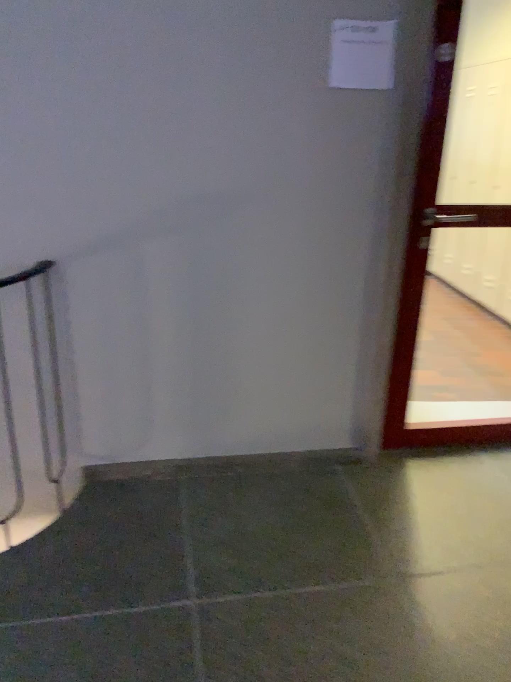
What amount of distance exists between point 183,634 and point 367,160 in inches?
65.9

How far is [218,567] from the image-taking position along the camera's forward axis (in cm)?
186

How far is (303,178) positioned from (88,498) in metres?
1.46

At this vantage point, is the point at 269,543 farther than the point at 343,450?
No

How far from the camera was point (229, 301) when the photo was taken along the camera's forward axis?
2166 millimetres

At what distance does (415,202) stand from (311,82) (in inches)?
23.6

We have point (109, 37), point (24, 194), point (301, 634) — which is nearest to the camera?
point (301, 634)

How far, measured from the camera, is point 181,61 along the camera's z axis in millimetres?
1843

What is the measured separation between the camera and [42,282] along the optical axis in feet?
6.64

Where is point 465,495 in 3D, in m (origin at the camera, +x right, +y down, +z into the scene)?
(0.85, 0.65, 2.28)

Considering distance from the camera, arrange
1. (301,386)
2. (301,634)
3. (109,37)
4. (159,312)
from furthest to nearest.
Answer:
(301,386) → (159,312) → (109,37) → (301,634)

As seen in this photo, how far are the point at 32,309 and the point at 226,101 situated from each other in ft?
3.30

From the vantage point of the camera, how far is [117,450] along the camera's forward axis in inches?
91.3

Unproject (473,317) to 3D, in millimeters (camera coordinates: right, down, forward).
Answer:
(1698, -128, 4375)

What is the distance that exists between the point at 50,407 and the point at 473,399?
2.18 meters

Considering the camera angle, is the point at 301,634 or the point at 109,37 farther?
the point at 109,37

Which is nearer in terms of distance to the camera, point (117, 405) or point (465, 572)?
point (465, 572)

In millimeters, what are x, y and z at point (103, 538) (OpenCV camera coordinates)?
(-527, 716, 1978)

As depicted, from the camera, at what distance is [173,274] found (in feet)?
6.88

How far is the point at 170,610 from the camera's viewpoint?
1.69 metres

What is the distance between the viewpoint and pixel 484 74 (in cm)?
423

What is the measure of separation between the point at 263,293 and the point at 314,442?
717 millimetres

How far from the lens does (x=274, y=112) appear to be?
6.38 ft
